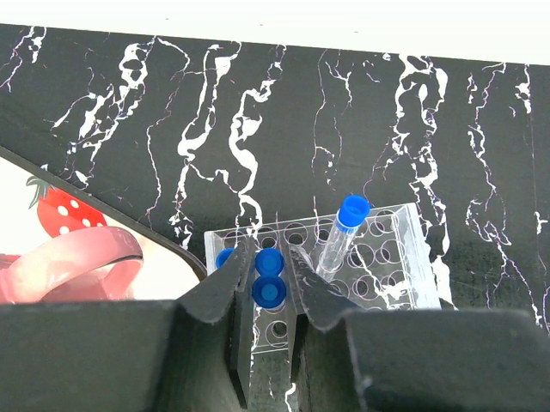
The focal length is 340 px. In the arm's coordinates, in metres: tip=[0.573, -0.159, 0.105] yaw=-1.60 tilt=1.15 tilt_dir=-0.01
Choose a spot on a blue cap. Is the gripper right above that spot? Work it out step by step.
Blue cap: at (268, 287)
Where the gripper would land: (271, 252)
Offset right in the picture ≈ 0.000 m
Offset up in the picture ≈ -0.016 m
Picture right, in the arm's axes = (cos(yaw), sin(yaw)) = (cos(-1.60), sin(-1.60)) = (-0.029, -1.000)
Picture up, in the arm's axes = (-sin(yaw), cos(yaw)) = (1.000, -0.029)
Move = offset right * picture right + offset up * picture up = 0.000 * (-0.029, -1.000) + (-0.016) * (1.000, -0.029) = (-0.016, 0.000) m
Target = tip + move = (0.573, -0.159) + (-0.016, 0.000) = (0.557, -0.159) m
Distance to move = sqrt((-0.016)^2 + 0.000^2) = 0.016 m
Lined up (within 0.02 m)? 0.016 < 0.02, so yes
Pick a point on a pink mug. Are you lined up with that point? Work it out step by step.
Pink mug: at (90, 263)
Where the gripper would land: (271, 252)
Offset right in the picture ≈ -0.071 m
Offset up in the picture ≈ -0.008 m
Picture right, in the arm's axes = (cos(yaw), sin(yaw)) = (cos(-1.60), sin(-1.60)) = (-0.029, -1.000)
Picture up, in the arm's axes = (-sin(yaw), cos(yaw)) = (1.000, -0.029)
Move = offset right * picture right + offset up * picture up = -0.071 * (-0.029, -1.000) + (-0.008) * (1.000, -0.029) = (-0.006, 0.071) m
Target = tip + move = (0.573, -0.159) + (-0.006, 0.071) = (0.567, -0.088) m
Distance to move = sqrt((-0.006)^2 + 0.071^2) = 0.071 m
Lined up (within 0.02 m)? 0.071 >= 0.02, so no
